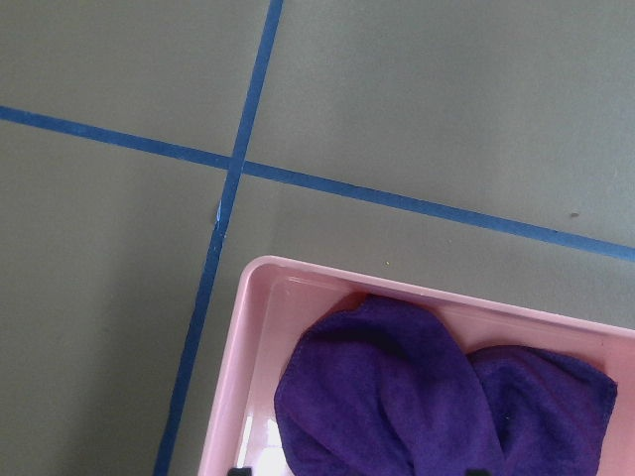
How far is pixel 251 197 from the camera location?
34.9cm

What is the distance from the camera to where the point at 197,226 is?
34.6 centimetres

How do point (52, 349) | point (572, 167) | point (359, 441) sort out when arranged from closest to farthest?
1. point (359, 441)
2. point (52, 349)
3. point (572, 167)

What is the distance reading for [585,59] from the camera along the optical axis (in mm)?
370

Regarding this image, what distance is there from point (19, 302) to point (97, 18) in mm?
226

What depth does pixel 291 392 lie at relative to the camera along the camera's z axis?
321 millimetres

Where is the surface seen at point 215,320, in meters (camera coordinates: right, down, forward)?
(-0.076, 0.063, 0.340)

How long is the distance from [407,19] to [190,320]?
29.0 centimetres

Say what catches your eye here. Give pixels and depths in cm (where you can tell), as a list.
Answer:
- pink tray [260,298]
- purple cloth [417,396]: 31.2 cm

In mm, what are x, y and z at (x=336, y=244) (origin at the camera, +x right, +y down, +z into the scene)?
(14, 6, 349)

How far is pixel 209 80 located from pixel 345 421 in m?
0.272

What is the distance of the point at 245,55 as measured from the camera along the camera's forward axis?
35.9cm

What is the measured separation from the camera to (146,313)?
13.32 inches

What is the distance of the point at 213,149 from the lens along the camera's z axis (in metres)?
0.351

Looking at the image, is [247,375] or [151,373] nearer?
[247,375]

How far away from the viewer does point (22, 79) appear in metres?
0.351

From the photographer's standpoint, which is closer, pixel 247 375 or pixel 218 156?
pixel 247 375

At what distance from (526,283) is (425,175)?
0.371 feet
